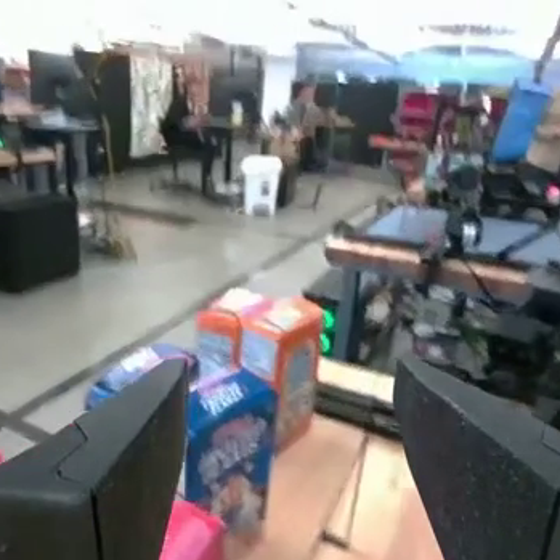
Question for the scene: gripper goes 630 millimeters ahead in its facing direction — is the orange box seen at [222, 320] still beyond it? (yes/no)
no
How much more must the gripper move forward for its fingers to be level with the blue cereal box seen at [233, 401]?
about 177 millimeters
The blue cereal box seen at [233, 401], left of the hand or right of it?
left
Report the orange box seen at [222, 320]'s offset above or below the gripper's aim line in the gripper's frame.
down 117 millimeters
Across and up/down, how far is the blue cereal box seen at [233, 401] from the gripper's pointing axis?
left 22 millimeters, down 114 millimeters
